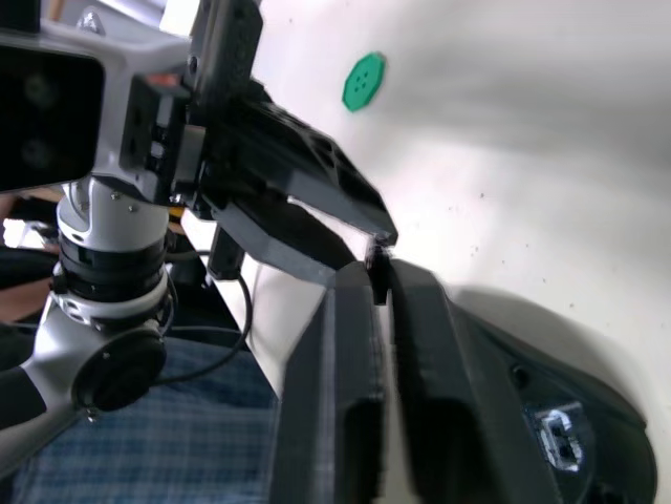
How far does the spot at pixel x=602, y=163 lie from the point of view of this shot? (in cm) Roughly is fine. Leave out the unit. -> 17
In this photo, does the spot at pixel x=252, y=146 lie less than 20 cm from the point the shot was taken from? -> yes
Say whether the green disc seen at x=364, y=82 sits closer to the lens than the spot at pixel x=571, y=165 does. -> no
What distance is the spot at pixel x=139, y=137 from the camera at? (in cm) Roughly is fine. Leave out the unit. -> 14
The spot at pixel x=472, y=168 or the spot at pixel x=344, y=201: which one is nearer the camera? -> spot at pixel x=344, y=201
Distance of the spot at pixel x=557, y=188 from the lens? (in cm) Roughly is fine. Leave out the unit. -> 18
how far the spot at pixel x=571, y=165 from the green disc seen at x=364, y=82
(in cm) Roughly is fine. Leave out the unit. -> 18
